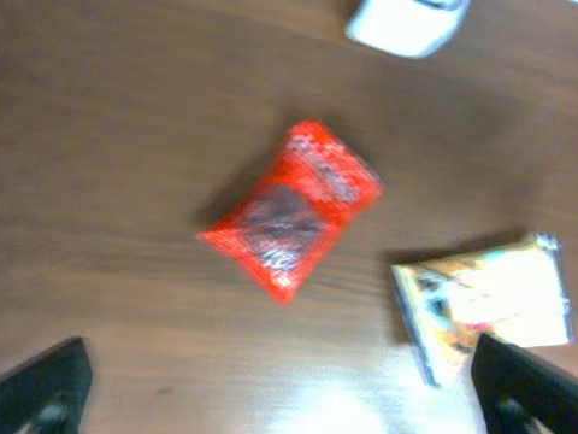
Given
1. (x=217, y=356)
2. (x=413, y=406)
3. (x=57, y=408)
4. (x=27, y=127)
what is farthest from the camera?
(x=413, y=406)

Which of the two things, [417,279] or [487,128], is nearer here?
[417,279]

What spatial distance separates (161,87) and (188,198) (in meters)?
0.112

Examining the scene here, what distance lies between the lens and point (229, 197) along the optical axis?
0.405 m

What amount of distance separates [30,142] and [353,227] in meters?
0.333

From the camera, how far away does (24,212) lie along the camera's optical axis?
13.91 inches

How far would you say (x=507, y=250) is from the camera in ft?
1.573

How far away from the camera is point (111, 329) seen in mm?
376

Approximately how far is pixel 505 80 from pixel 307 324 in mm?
396

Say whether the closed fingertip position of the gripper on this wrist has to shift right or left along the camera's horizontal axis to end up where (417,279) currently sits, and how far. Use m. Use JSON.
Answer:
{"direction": "right", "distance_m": 0.144}

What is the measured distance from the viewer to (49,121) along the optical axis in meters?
0.357

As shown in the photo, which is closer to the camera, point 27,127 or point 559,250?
point 27,127

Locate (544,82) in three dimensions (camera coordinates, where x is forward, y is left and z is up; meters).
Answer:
(0.519, -0.339, 0.178)

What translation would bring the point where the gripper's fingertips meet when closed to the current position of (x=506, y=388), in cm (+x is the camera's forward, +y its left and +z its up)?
(-1.3, -4.8, -0.2)

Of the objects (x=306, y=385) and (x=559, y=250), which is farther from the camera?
(x=559, y=250)

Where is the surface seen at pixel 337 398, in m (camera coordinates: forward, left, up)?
(0.445, -0.056, -0.207)

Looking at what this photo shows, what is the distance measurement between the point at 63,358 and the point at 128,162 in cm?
32.7

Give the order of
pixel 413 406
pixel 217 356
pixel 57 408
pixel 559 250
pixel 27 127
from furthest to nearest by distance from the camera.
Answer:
1. pixel 559 250
2. pixel 413 406
3. pixel 217 356
4. pixel 27 127
5. pixel 57 408

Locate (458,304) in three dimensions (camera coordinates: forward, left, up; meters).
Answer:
(0.440, -0.190, -0.098)

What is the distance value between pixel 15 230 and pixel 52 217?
3.3 cm

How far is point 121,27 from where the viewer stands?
372mm

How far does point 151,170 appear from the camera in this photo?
383 millimetres

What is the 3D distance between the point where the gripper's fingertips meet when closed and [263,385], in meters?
0.358

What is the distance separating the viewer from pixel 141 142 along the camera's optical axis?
380 mm

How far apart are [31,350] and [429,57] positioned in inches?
20.72

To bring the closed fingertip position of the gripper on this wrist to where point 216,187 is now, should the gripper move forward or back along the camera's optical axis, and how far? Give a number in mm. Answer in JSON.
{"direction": "forward", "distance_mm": 306}

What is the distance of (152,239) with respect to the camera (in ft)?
1.263
